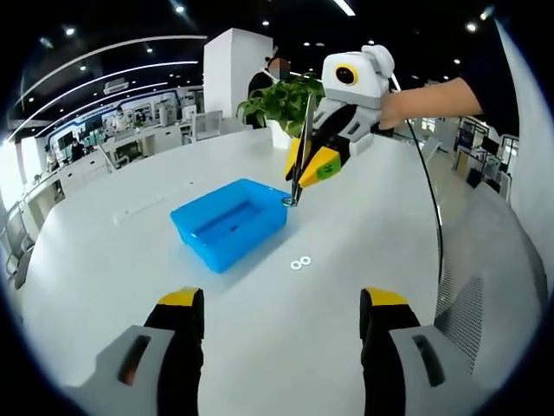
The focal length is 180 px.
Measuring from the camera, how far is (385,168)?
0.618m

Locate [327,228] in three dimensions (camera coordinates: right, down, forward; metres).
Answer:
(0.082, 0.034, 0.310)

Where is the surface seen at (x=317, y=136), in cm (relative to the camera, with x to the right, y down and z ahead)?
(4.0, -8.0, 18.7)

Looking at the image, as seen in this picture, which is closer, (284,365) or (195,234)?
(284,365)

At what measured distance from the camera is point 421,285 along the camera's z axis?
190mm

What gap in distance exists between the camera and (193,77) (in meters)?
4.077

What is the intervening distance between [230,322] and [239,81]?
11.103ft

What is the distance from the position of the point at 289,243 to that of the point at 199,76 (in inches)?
241.97

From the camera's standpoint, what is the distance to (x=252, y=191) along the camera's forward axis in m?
0.348

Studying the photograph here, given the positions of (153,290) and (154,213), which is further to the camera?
(154,213)

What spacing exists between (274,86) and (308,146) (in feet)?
2.139

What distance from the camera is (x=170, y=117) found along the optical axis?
8.279 feet

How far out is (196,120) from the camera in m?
2.069

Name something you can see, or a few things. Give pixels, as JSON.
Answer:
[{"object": "small washer", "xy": [287, 202]}]

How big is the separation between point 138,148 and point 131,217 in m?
3.547

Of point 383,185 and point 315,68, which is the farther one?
point 315,68

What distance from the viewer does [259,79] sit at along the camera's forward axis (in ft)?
4.331

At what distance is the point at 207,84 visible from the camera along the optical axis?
2.757 m
